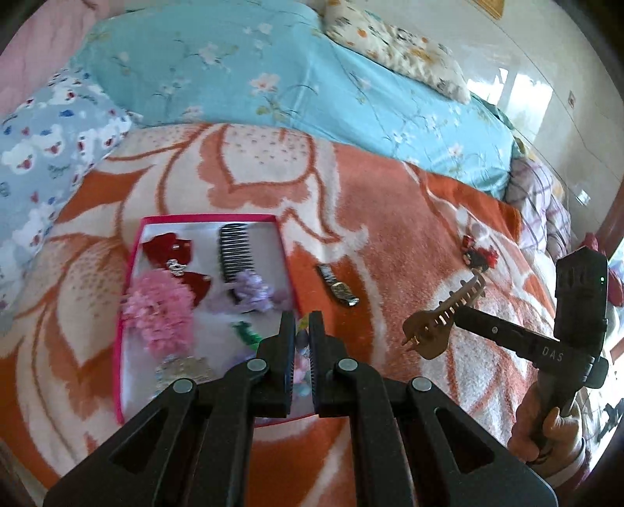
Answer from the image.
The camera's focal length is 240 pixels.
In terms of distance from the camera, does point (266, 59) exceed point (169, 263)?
Yes
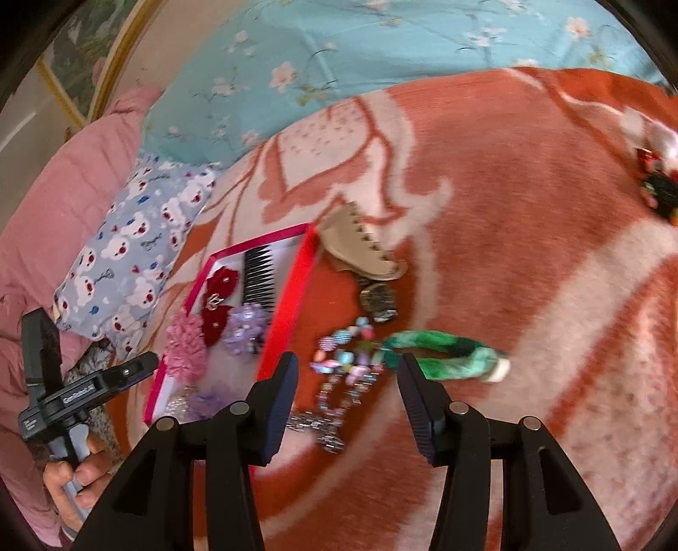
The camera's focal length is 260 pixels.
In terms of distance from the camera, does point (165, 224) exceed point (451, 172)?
Yes
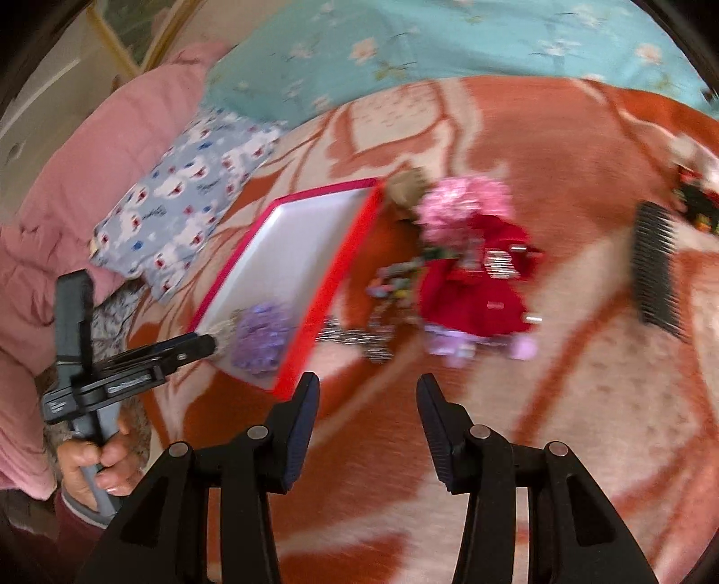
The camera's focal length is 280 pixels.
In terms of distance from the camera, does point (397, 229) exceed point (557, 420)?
Yes
